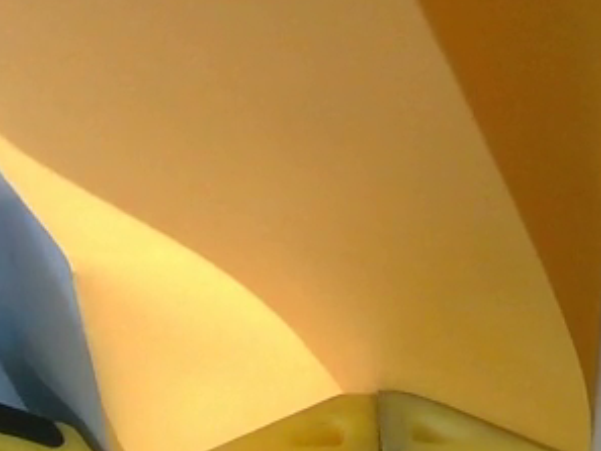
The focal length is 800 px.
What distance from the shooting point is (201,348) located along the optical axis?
117mm

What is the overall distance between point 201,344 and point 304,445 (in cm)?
4.0

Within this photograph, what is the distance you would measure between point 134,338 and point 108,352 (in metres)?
0.013

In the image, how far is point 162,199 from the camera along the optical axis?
104 mm

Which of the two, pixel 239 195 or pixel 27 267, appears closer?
pixel 239 195

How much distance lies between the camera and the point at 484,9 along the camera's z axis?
6.1cm

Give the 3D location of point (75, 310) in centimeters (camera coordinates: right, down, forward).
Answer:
(-4.1, 1.5, 15.4)

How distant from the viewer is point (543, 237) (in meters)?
0.067

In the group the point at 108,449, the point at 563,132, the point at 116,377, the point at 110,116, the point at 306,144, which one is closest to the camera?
the point at 563,132

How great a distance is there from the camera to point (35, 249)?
0.162 meters

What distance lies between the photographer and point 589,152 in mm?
61

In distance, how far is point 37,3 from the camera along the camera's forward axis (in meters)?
0.100

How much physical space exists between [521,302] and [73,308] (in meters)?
0.105

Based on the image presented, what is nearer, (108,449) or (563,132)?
(563,132)

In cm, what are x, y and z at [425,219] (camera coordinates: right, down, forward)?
(1.2, -0.1, 7.5)

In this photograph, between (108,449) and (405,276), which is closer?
(405,276)

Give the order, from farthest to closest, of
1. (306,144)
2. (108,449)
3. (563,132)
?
(108,449)
(306,144)
(563,132)

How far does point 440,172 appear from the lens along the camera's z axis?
2.80 inches

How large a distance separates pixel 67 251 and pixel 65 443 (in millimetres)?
52

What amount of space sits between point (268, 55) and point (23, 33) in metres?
0.042

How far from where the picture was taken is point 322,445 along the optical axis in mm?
80

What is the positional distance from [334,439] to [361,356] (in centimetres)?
1.0

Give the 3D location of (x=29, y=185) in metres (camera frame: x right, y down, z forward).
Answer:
(-0.042, -0.007, 0.128)
